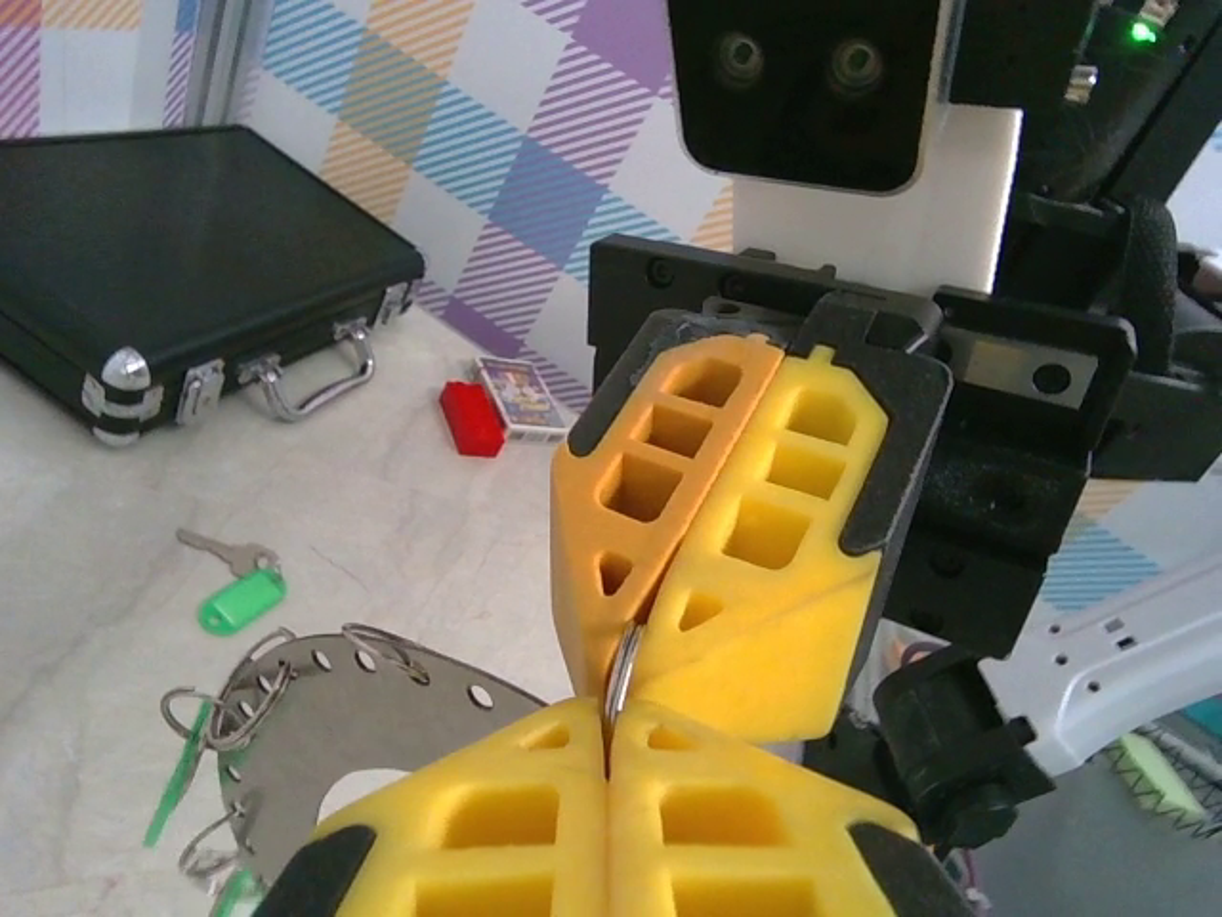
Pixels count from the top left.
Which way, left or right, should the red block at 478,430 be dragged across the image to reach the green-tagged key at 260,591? Left.
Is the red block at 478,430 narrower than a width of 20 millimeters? No.
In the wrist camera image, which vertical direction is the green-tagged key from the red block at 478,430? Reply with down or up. Down.
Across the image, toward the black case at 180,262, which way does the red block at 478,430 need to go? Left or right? Left.
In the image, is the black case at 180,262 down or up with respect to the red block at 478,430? Up.
